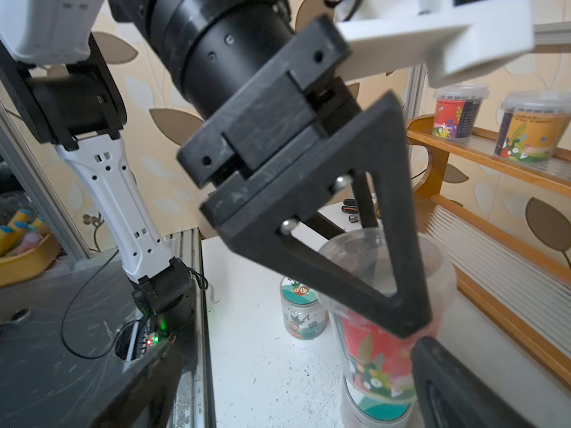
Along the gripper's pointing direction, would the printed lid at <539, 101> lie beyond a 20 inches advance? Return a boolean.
False
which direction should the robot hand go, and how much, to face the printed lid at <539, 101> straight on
Right 10.2 inches, then up 2.8 inches
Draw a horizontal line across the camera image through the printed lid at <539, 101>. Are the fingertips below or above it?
Below
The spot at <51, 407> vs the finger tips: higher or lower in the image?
Lower
